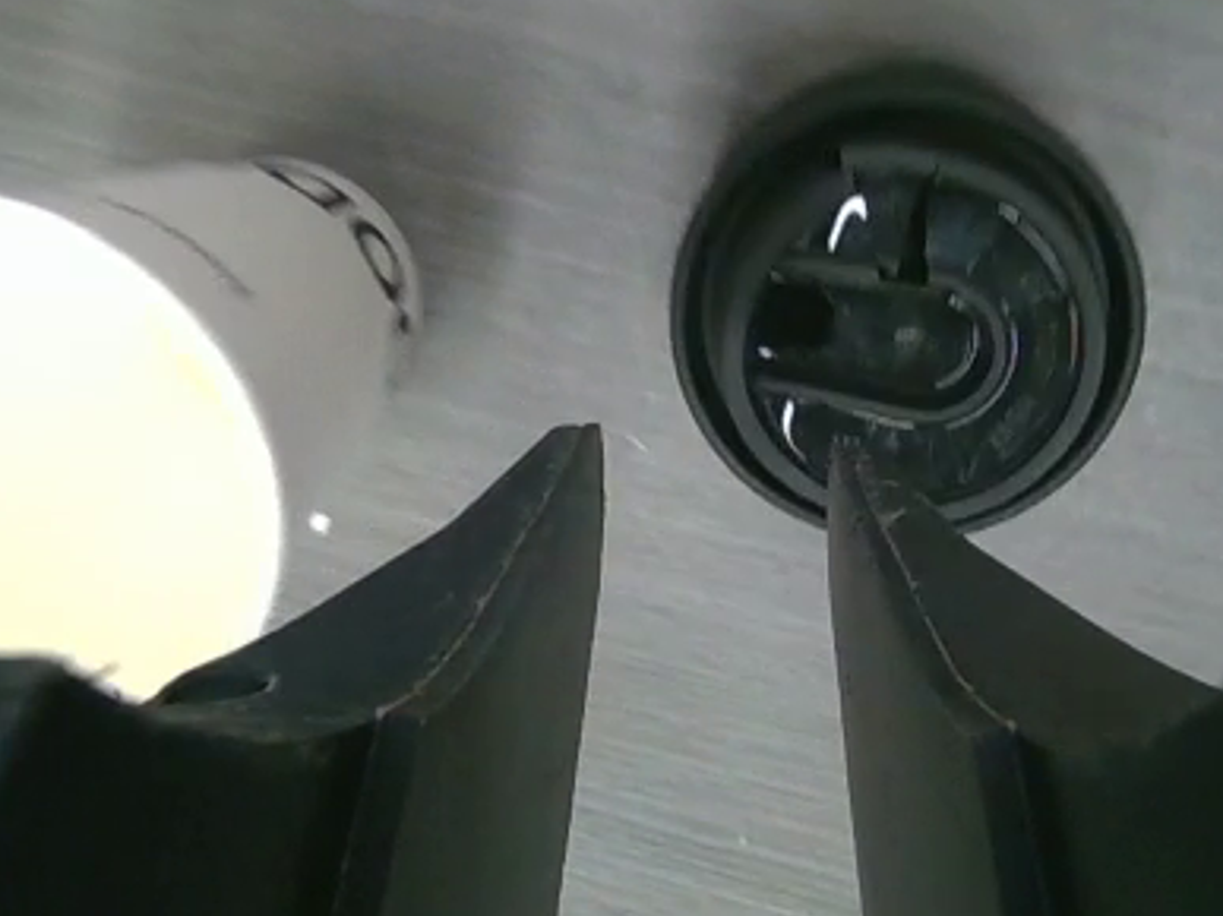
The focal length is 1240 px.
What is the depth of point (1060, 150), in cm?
24.2
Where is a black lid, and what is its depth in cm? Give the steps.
Pixel: (905, 266)
Opposite edges: (674, 295), (1142, 295)
Apparent size = 1142 − 674 = 468 px
True size ≈ 8.7 cm
Distance = focal length × true size ÷ apparent size = 1240 × 8.7 ÷ 468 = 23.1 cm
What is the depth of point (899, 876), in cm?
9.0
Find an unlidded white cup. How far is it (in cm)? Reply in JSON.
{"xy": [42, 424], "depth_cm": 17.3}
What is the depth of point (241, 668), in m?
0.079
